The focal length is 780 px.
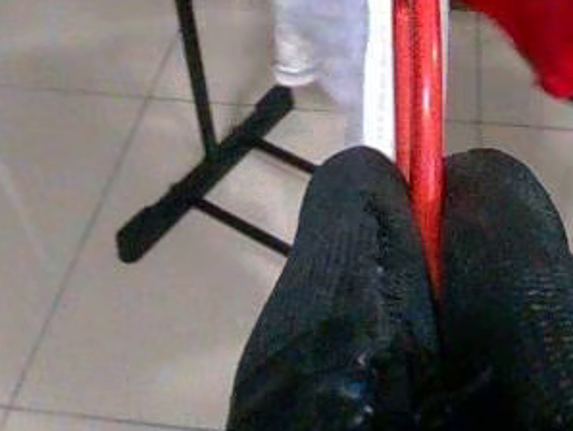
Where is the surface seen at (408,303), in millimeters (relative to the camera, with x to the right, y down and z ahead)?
(10, 7, 65)

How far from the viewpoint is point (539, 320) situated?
0.208 feet

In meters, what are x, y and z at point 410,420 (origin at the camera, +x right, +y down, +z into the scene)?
(0.009, 0.015, 0.061)

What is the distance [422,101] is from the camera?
0.287ft

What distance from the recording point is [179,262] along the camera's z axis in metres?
1.079

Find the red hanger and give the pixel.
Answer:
(418, 87)

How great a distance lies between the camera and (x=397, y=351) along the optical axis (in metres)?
0.061

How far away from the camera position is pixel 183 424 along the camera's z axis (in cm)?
94.1

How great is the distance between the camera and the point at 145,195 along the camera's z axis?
1163 millimetres

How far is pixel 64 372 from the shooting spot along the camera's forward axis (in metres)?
0.992

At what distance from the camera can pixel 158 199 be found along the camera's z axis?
43.55 inches
